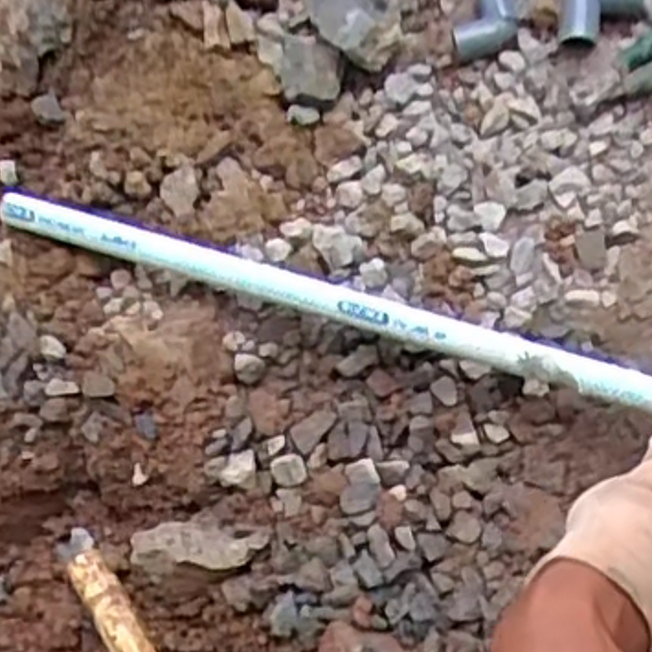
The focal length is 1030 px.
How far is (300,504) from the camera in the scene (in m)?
0.802

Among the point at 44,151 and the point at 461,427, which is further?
the point at 44,151

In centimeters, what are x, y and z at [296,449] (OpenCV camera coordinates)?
(-2.3, 9.9, 81.9)

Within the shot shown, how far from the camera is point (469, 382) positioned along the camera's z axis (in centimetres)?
86.0

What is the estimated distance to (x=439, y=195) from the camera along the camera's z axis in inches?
34.29

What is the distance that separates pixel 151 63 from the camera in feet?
3.068

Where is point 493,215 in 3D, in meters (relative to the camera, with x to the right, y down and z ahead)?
(0.141, -0.092, 0.869)

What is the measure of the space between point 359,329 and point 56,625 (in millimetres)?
360

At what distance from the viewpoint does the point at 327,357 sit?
2.785 ft

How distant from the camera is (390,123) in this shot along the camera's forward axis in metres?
0.903

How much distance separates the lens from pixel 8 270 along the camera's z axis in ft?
2.928

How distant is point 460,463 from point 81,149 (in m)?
0.422

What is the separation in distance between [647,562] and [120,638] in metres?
0.578

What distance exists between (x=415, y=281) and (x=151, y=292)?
0.221 metres

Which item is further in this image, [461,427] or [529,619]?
[461,427]

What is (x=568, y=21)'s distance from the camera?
0.891 m

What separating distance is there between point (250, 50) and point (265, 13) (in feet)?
0.141

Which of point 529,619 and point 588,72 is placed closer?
point 529,619

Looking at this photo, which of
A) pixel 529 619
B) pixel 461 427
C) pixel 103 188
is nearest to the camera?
pixel 529 619

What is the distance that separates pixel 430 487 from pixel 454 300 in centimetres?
15.5

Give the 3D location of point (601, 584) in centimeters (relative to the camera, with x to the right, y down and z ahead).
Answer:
(8.6, 8.0, 31.1)

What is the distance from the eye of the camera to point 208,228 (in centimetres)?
88.3

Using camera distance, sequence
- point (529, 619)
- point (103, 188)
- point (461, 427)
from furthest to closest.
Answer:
point (103, 188)
point (461, 427)
point (529, 619)
